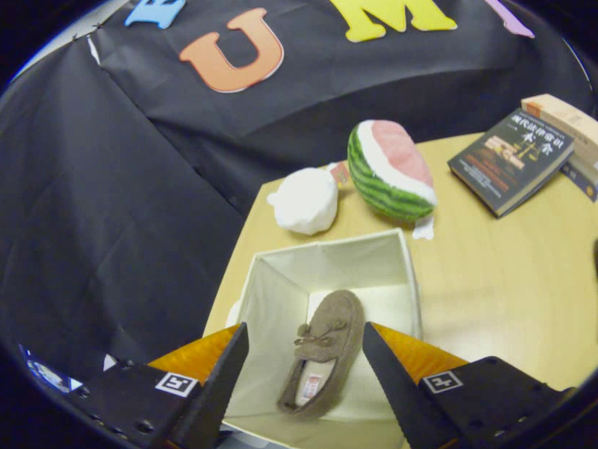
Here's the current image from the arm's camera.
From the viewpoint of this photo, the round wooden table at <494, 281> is 9.9 inches away.
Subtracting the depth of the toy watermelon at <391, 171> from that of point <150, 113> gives 11.6 inches.
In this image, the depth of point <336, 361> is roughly 11.0 inches.
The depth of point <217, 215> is 36.4 inches.
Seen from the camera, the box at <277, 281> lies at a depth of 12.9 inches.
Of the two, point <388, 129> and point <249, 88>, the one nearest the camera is point <388, 129>.
